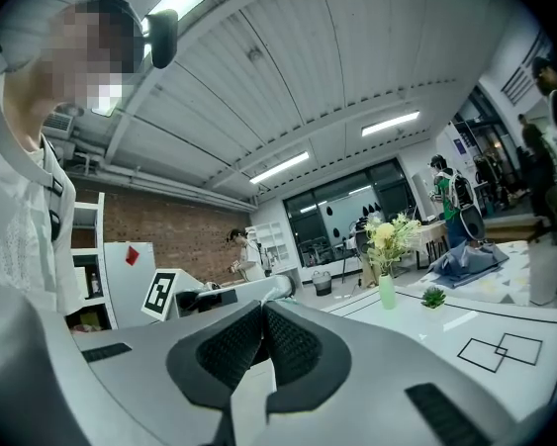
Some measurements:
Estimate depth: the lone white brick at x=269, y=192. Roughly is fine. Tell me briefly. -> This image doesn't seem to have a lone white brick in it.
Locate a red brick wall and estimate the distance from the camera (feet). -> x=166, y=236, 7 ft
